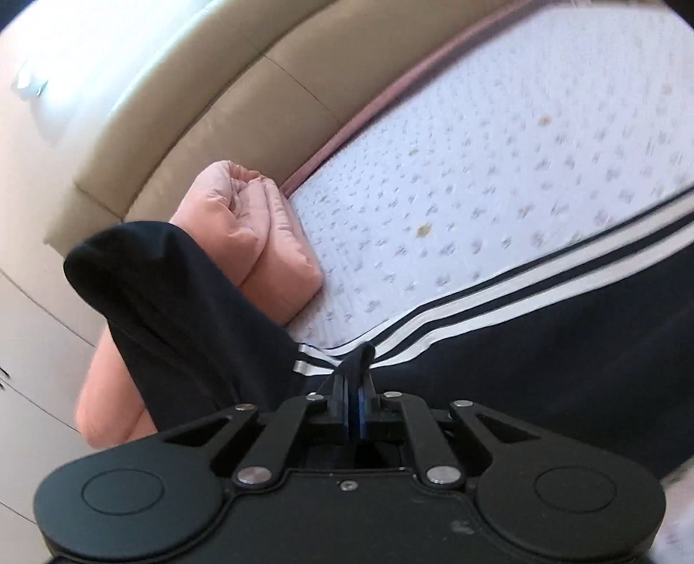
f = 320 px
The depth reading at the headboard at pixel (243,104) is 26.7 in.
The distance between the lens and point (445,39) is 24.4 in.
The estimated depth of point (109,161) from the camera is 27.0 in.
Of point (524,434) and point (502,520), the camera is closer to point (502,520).
